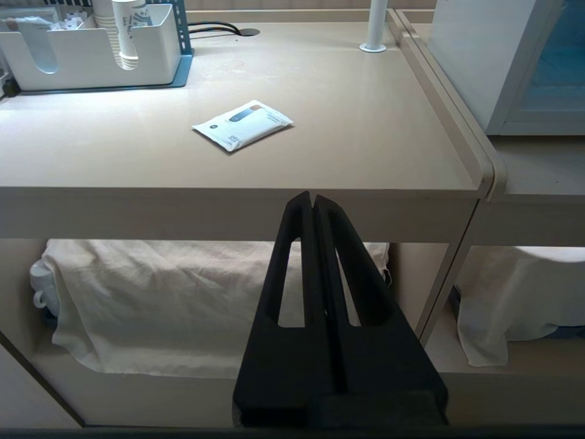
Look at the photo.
1. I'd like the distance from the camera to point (455, 217). (in centimetres) No need to be exact. Tell me briefly.
Seen from the camera, point (455, 217) lies at a depth of 54 cm.
2. Which is at less depth: point (533, 232) or point (413, 52)? Tell me briefly.
Measured from the camera, the closer of point (533, 232) and point (413, 52) is point (533, 232).
3. How far off is point (212, 29) from whoever took this picture? (in centimetres) No need to be exact. Tell me briefly.
The distance from the camera to point (212, 29) is 95 cm.
